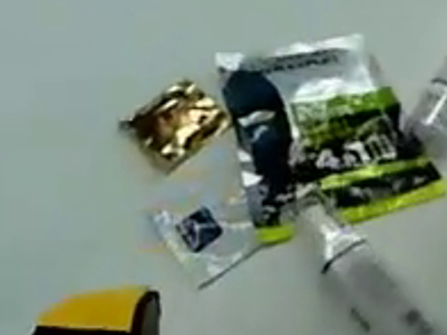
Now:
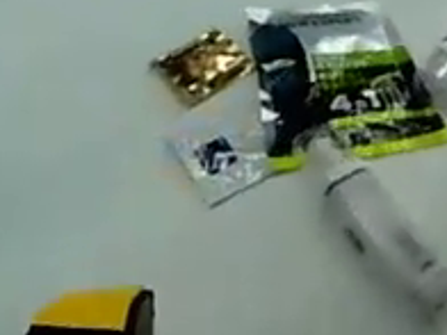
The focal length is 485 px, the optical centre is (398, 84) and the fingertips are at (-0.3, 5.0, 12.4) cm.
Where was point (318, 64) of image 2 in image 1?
[298, 116]
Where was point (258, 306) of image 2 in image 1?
out of view
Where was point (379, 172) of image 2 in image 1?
[376, 239]
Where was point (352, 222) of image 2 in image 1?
[355, 301]
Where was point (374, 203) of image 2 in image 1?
[376, 279]
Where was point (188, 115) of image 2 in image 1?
[165, 182]
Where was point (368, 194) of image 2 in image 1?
[369, 269]
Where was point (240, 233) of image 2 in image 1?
[234, 315]
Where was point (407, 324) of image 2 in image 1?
out of view
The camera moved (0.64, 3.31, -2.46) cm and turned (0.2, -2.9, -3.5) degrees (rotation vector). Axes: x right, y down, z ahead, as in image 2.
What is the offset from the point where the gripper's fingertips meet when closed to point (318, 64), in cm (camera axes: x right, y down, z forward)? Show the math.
Same point in image 1: (298, 116)
Lens distortion: small
With the camera's turn undone = (298, 116) rotated by (-0.2, 2.9, 3.5) degrees = (322, 112)
Shift in y = 112 − 64 = 48 px
Pixels from centre = 112 − 84 = 28 px
Depth = (focal length × move down − pixels from centre × move ahead) ÷ shift = (485 × 3.31 − 28 × (-2.46)) ÷ 48 = (1605.35 − (-68.88)) ÷ 48 = 1674.23 ÷ 48 = 34.9 cm
Right of the camera = (x − centre x) × depth ÷ focal length = (318 − 398) × 34.9 ÷ 485 = -5.8 cm
Down from the camera = (y − centre y) × depth ÷ focal length = (64 − 84) × 34.9 ÷ 485 = -1.4 cm
Offset = (right, down, depth) − fingertips = (-5.8, -1.4, 34.9) − (-0.3, 5.0, 12.4) = (-5.5, -6.4, 22.5) cm
Is that point where the fingertips would close? no
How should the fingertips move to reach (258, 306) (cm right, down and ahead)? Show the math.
Same point in image 1: out of view, so can't triangulate
Depth ≈ 22.0 cm
Right of the camera ≈ -7.1 cm
Down from the camera ≈ 11.3 cm
Offset = (right, down, depth) − fingertips = (-7.1, 11.3, 22.0) − (-0.3, 5.0, 12.4) = (-6.8, 6.3, 9.6) cm
Is that point where the fingertips would close? no
